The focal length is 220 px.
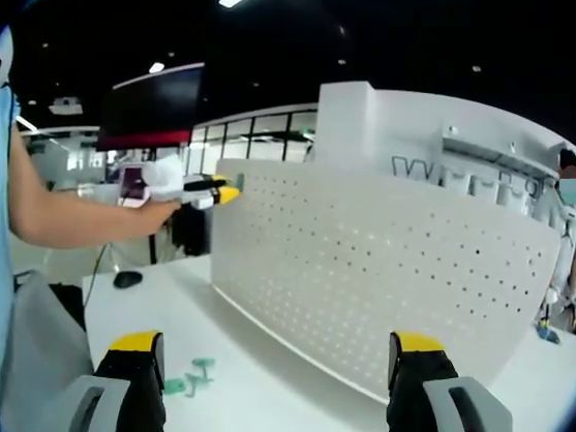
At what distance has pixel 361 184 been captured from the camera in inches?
12.01

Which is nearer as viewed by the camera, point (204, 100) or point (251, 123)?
point (204, 100)

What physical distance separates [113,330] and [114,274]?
279 mm

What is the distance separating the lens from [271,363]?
1.160 ft

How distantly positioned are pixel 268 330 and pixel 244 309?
0.088 metres

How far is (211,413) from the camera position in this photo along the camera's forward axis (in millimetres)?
213

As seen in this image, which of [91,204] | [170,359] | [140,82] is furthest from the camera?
[140,82]

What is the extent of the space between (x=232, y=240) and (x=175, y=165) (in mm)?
239

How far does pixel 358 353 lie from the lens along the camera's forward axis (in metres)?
0.306

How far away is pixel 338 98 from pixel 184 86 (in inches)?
98.80

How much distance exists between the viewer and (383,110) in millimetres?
2486

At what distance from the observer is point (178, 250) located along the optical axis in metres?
2.609

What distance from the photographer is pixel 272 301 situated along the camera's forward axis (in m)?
0.434

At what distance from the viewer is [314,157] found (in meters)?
2.925

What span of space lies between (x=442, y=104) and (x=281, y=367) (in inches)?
119.99

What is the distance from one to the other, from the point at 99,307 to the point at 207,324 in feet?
0.965

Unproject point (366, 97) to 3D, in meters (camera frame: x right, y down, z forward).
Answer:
(1.021, -1.538, 2.405)

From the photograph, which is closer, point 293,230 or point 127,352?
point 127,352

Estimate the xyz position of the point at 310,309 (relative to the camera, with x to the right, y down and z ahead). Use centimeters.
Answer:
(4.3, 16.9, 37.1)

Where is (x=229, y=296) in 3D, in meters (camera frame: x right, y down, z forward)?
(-0.156, 0.213, 0.541)

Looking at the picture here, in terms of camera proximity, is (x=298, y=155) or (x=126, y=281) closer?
(x=126, y=281)

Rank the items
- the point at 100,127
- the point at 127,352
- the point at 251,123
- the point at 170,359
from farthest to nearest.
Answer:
the point at 251,123 → the point at 100,127 → the point at 170,359 → the point at 127,352

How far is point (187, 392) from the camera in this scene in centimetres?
24.1
